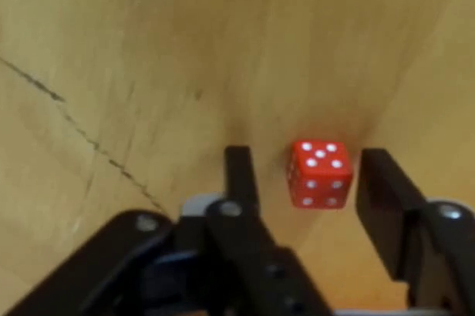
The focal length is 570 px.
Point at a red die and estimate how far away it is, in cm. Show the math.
Position in the image: (321, 174)
Opposite edges: (320, 140), (320, 209)
Apparent size = 209 - 140 = 69 px
Real size ≈ 2.1 cm
Distance = focal length * real size / apparent size = 570 * 2.1 / 69 = 17.3 cm
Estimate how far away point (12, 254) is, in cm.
20.1
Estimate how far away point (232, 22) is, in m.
0.15
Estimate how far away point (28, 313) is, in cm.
9.2
